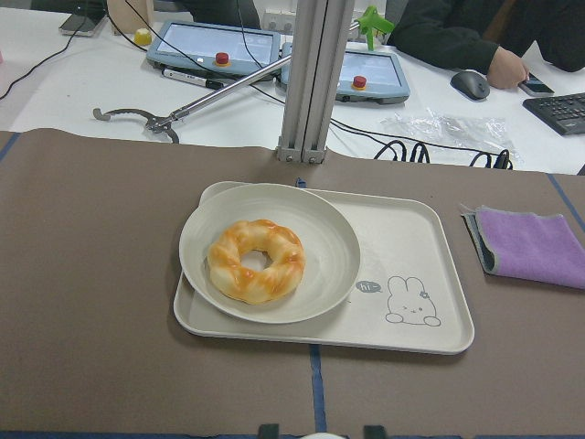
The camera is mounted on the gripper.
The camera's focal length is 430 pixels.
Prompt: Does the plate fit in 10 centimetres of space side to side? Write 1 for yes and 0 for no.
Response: 0

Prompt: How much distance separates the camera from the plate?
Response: around 51.5 centimetres

